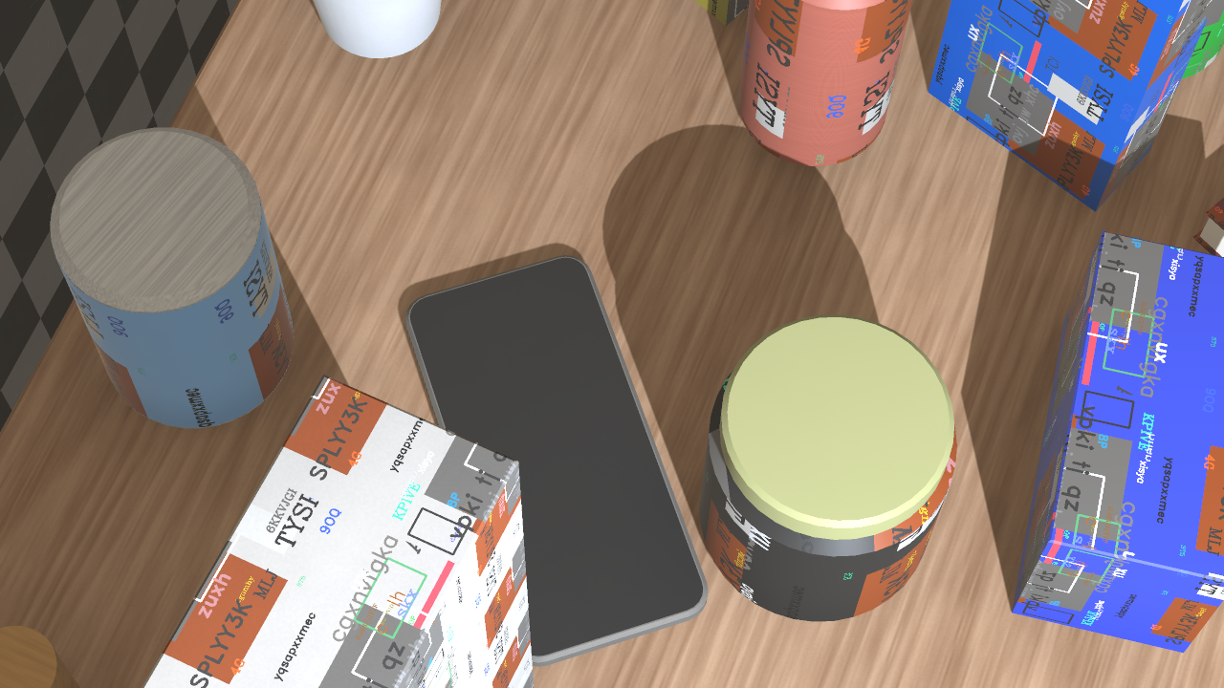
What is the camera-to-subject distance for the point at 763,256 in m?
0.932

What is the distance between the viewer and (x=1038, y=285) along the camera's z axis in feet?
3.043

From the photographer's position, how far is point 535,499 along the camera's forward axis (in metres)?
0.877

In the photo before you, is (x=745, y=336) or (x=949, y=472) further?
(x=745, y=336)

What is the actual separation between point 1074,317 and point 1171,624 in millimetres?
123

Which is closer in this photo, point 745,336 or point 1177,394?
point 1177,394

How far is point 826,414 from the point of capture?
0.797 metres

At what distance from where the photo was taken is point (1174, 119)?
0.961 m

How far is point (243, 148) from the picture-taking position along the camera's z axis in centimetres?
95.1

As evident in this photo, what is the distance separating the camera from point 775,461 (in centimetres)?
79.0

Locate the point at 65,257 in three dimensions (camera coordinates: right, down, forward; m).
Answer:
(-0.190, -0.030, 0.806)

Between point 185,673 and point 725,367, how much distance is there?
15.10 inches

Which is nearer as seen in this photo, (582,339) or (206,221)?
(206,221)

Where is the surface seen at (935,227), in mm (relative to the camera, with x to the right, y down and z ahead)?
(131, -47, 938)

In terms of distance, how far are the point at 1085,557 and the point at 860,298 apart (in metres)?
0.165

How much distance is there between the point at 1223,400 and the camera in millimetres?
822

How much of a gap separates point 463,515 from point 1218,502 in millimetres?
334
